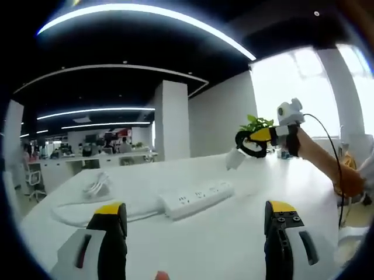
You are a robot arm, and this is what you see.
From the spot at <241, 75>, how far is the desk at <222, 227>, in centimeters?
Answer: approx. 298.5 cm
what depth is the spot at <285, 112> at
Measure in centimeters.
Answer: approx. 24.7 cm
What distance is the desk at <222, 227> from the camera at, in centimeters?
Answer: approx. 18.1 cm
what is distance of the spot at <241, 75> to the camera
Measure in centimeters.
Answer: approx. 233.0 cm
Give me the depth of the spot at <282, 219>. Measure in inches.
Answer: approx. 2.4 in
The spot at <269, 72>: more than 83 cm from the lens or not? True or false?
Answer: true
